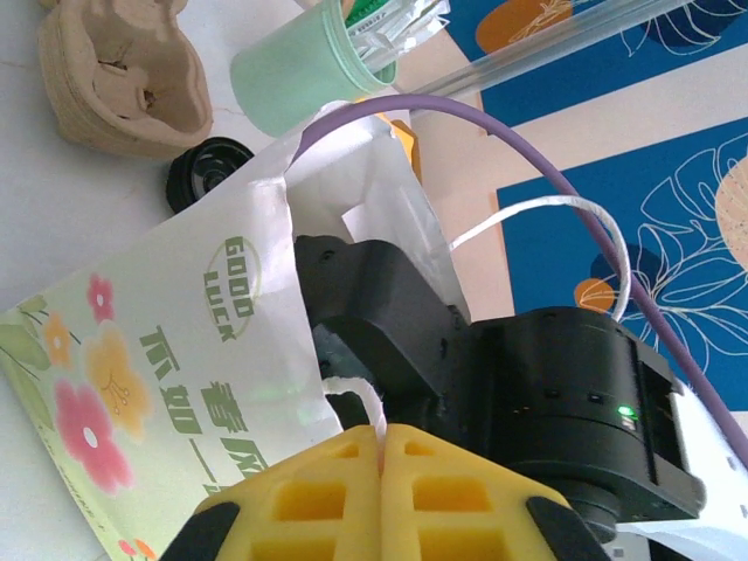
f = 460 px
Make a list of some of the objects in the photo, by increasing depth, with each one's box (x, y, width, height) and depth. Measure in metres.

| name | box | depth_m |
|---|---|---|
| brown cardboard cup holder | [39, 0, 174, 159] | 0.356 |
| black plastic lid | [166, 137, 88, 77] | 0.403 |
| clear plastic wrapper | [348, 0, 102, 72] | 0.439 |
| mint green cup | [230, 0, 166, 137] | 0.486 |
| blue floral picture | [499, 119, 249, 291] | 0.705 |
| blue floral picture | [448, 0, 300, 126] | 0.717 |

